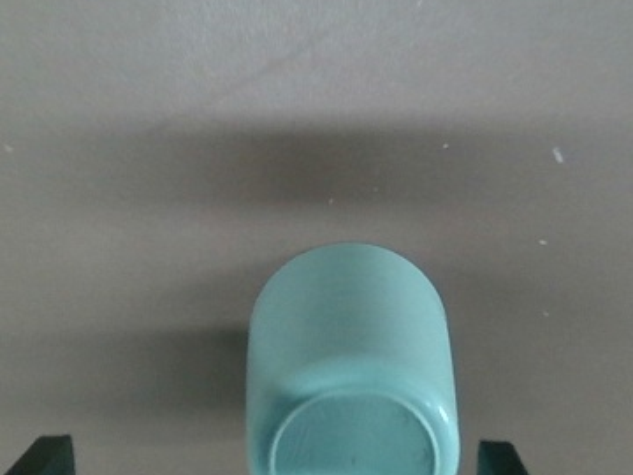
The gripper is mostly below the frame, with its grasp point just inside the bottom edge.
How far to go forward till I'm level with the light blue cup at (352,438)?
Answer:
1cm
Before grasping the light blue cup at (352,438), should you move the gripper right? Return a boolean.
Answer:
true
